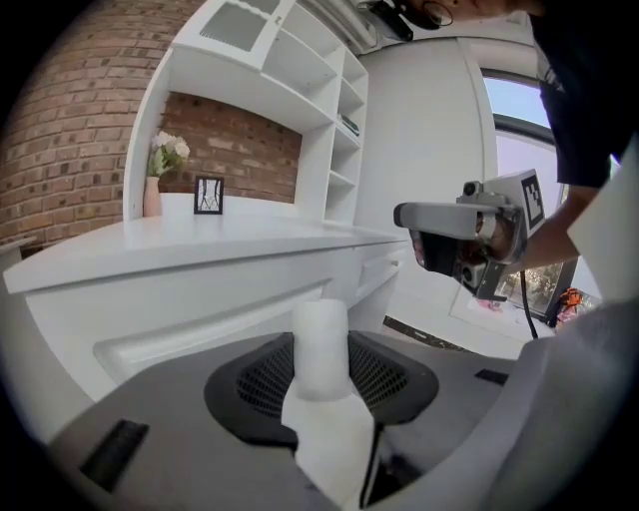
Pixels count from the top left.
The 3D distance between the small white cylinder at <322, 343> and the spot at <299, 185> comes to 868mm.
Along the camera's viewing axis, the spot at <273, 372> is 75mm out.
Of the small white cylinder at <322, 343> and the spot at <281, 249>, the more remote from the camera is the spot at <281, 249>.
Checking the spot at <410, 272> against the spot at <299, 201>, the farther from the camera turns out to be the spot at <410, 272>.
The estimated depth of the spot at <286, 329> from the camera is 193mm.
